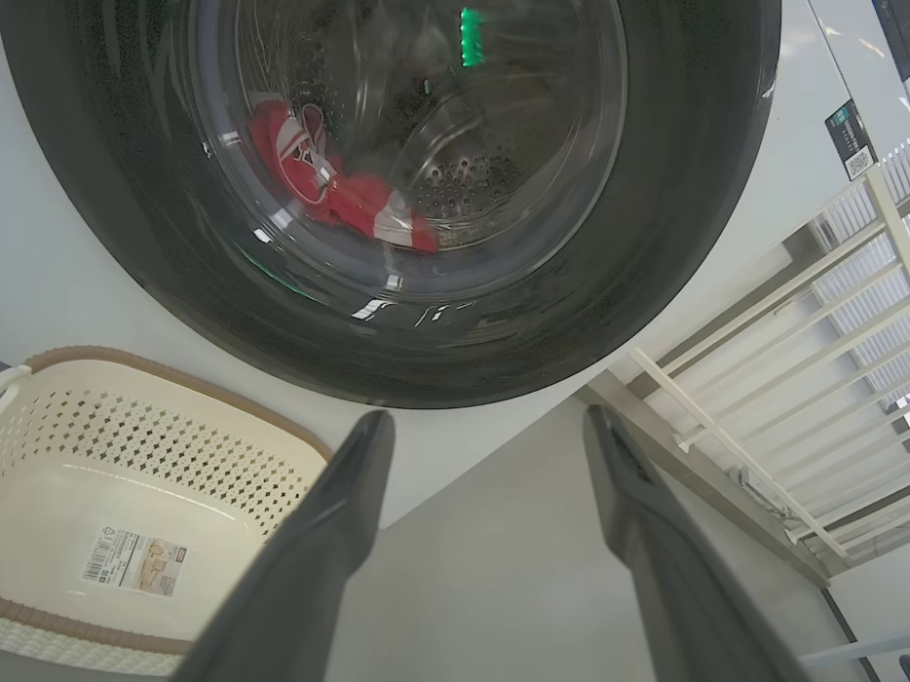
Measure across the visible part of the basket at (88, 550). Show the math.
Real size: about 25.0 cm
Edge pixels: (42, 659), (167, 368)
Size in the image = sqrt((167 - 42)^2 + (659 - 368)^2) = 317 px
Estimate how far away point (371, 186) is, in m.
0.47
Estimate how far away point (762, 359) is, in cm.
190.2
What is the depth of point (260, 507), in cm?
56.3
